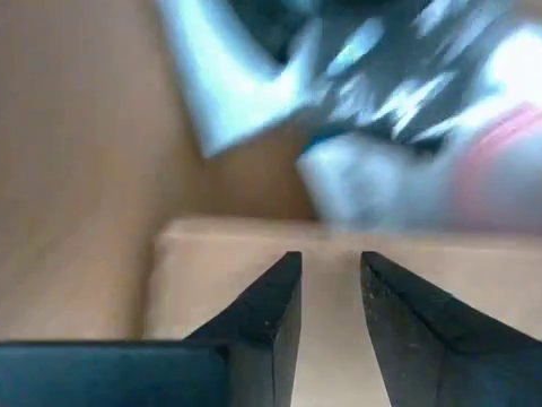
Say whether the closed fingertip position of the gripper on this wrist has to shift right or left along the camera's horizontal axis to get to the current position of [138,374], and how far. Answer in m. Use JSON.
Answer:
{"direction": "left", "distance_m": 0.032}

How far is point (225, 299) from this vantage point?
0.146 meters

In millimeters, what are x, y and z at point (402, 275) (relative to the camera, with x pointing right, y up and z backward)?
(32, -17, -85)

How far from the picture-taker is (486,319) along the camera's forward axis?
2.43 inches

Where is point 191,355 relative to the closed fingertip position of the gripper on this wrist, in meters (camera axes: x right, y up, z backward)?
(-0.027, 0.006, 0.073)

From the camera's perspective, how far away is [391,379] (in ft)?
0.262

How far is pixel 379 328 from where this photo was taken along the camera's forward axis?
8.7cm

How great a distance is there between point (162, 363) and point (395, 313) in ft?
0.183

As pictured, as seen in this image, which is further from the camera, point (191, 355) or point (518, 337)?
point (518, 337)

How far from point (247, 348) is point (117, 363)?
13mm

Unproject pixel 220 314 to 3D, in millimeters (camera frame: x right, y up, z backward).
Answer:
(-9, -20, -67)

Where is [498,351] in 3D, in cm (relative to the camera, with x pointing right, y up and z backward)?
(2.9, -1.9, -4.4)

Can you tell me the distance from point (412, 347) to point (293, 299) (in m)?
0.025

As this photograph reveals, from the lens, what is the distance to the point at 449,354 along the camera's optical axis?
55 millimetres

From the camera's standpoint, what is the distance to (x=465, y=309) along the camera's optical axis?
0.066 metres

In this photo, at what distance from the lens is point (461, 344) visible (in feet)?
0.178

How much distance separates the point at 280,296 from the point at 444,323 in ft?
0.102

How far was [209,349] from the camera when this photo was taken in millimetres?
35

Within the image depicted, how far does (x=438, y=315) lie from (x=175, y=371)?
1.93 inches

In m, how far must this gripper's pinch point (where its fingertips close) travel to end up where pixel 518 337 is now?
0.057

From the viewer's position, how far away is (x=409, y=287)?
3.03 inches
